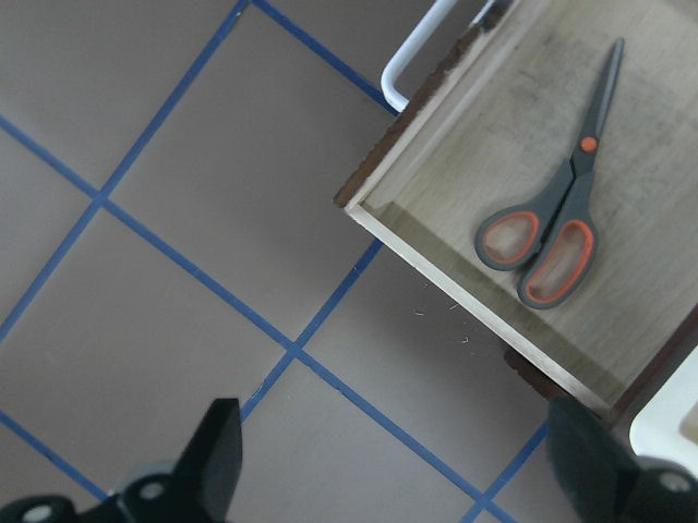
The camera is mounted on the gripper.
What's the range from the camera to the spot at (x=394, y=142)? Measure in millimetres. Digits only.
302

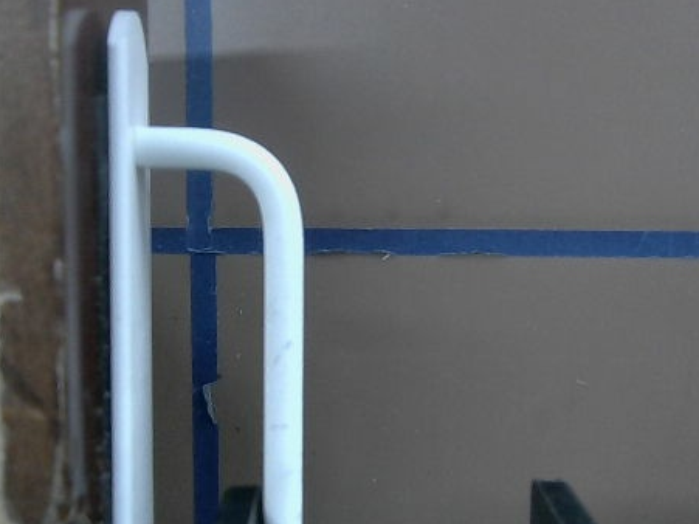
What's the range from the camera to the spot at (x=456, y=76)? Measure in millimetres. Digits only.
260

